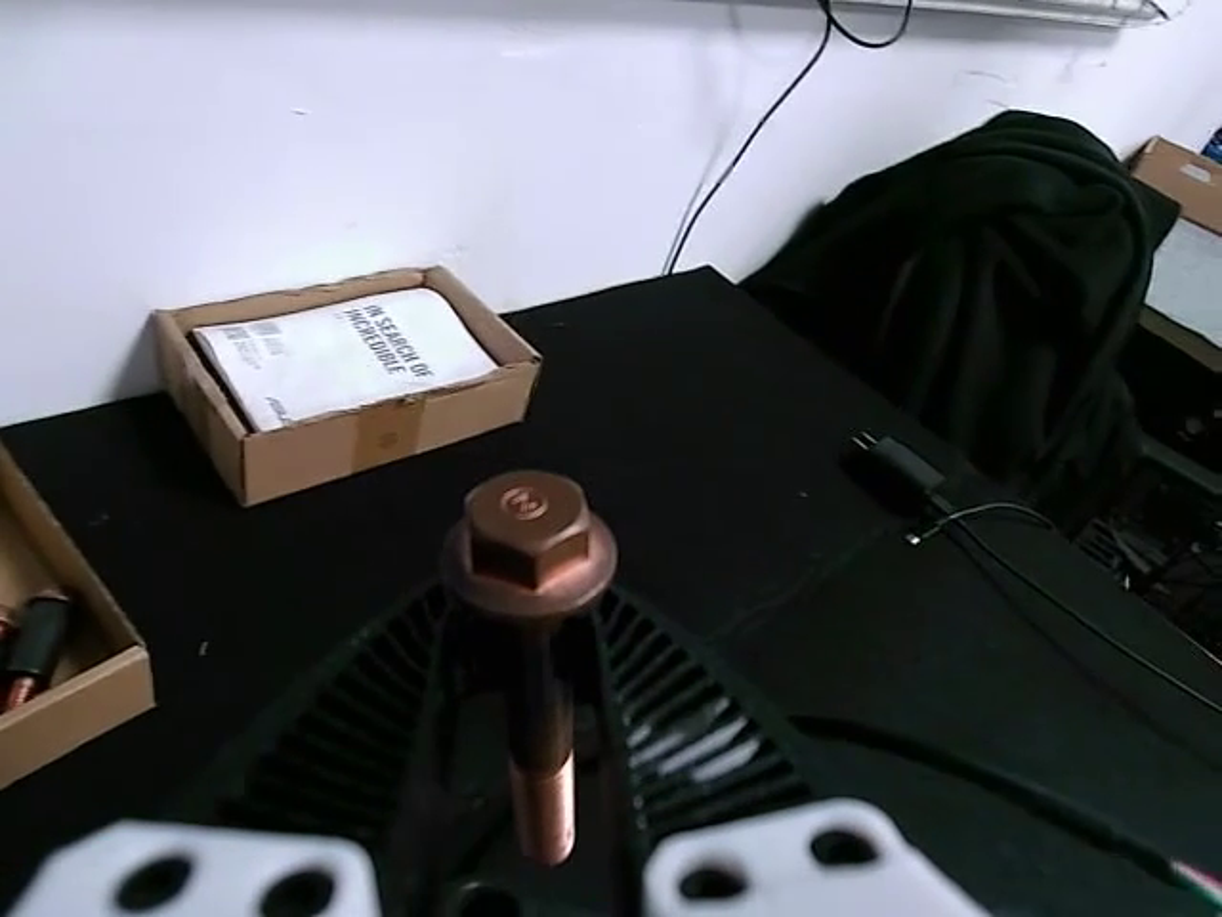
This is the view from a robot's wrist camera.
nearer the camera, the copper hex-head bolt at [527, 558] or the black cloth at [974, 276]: The copper hex-head bolt
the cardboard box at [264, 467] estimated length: 180 millimeters
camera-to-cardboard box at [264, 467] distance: 403 millimeters
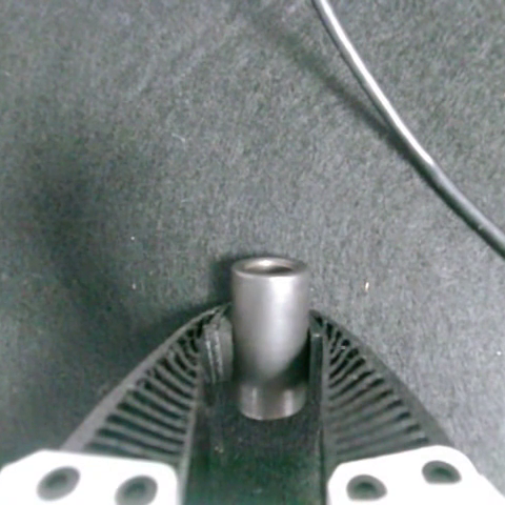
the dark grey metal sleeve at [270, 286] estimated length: 39 millimeters
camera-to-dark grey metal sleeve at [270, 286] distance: 109 millimeters
